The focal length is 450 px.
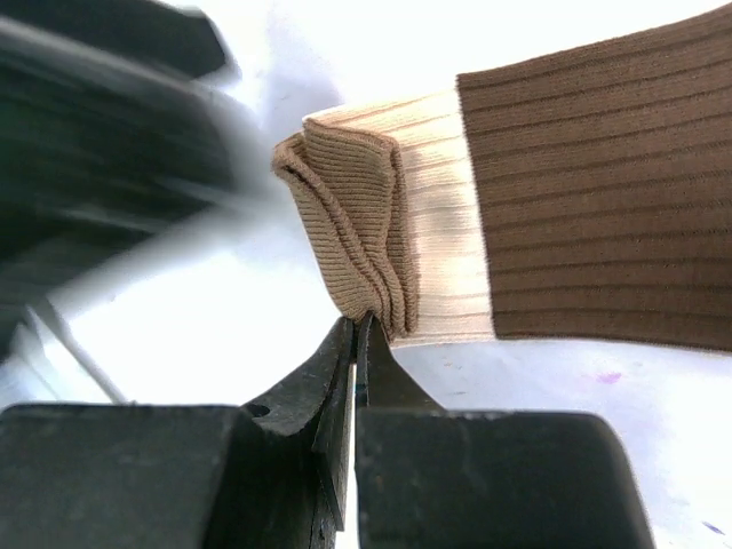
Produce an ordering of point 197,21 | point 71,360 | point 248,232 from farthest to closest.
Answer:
point 71,360 > point 248,232 > point 197,21

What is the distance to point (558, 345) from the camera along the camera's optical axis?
13.1 centimetres

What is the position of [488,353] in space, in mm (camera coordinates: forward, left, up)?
(141, -36, -26)

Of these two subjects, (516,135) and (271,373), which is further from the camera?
(271,373)

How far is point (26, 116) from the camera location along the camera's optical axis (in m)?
0.10

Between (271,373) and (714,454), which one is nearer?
(714,454)

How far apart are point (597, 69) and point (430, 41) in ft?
0.14

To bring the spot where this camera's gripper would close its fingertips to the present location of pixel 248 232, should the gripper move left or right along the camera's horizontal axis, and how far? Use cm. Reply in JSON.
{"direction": "left", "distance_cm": 4.2}

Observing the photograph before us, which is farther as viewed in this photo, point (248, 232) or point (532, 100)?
point (248, 232)

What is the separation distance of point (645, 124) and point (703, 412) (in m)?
0.08

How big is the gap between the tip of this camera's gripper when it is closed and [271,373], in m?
0.06

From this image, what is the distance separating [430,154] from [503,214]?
0.03 m

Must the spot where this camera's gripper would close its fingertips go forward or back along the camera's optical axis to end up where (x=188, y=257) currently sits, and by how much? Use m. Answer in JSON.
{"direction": "forward", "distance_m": 0.037}

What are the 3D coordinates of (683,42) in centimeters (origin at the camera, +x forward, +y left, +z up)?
(9.9, -6.8, 5.1)

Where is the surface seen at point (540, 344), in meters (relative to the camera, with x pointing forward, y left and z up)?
(0.133, -0.049, -0.021)

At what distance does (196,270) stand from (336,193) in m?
0.09

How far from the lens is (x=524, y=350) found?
13.5 centimetres

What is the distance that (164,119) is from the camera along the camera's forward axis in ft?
0.36

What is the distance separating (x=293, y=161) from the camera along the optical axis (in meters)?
0.13

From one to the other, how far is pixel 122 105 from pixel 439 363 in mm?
115

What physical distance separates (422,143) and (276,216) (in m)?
0.06

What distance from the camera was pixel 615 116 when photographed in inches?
4.23

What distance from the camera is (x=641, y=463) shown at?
0.13 metres

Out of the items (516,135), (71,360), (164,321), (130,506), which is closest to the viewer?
(130,506)

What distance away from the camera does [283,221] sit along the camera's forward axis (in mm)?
160

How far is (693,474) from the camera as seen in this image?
125 mm

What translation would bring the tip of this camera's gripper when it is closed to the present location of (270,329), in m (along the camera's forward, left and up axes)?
(0.028, 0.036, -0.004)
